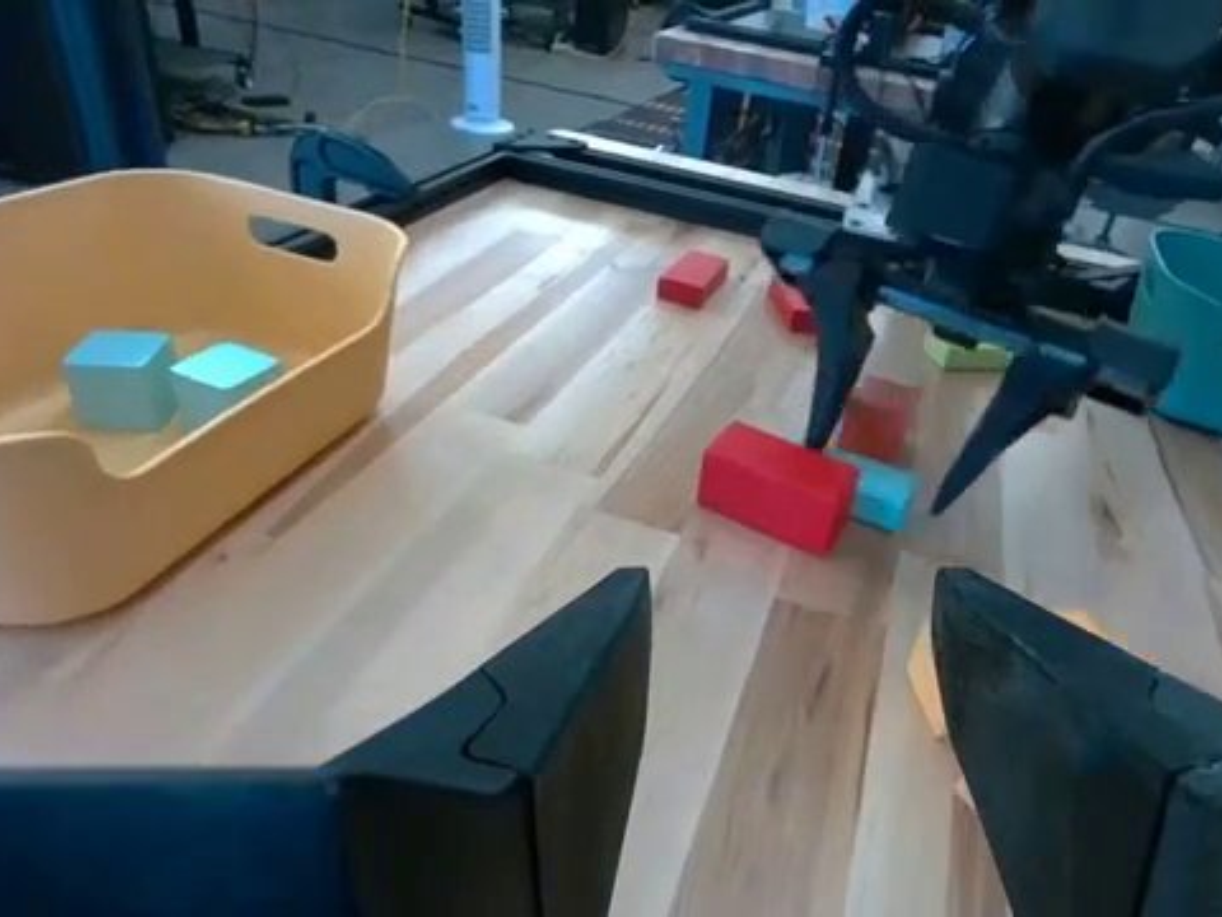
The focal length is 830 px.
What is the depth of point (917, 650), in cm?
29.9
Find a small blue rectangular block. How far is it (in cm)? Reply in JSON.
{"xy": [887, 482], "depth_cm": 36.2}
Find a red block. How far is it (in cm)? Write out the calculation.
Pixel: (775, 485)
Edge pixels: (758, 528), (793, 443)
Span in the image = sqrt((793 - 758)^2 + (528 - 443)^2) = 92 px
Physical span ≈ 3.8 cm
Distance from the camera = focal length * physical span / span in the image = 830 * 3.8 / 92 = 34.3 cm
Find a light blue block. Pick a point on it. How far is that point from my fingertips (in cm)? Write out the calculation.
Where the fingertips would meet: pixel (802, 610), depth ≈ 11.0 cm
Light blue block: pixel (118, 365), depth ≈ 31.8 cm
Ahead = object depth - fingertip depth = 31.8 - 11.0 = 20.8 cm
Right of the fingertips ≈ -24.7 cm
Down from the fingertips ≈ -5.8 cm
Total distance = sqrt(ahead^2 + right^2 + down^2) = sqrt(20.8^2 + (-24.7)^2 + (-5.8)^2) = 32.8 cm
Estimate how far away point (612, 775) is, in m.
0.083
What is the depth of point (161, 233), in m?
0.370
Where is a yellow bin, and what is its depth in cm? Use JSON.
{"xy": [54, 508], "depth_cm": 22.7}
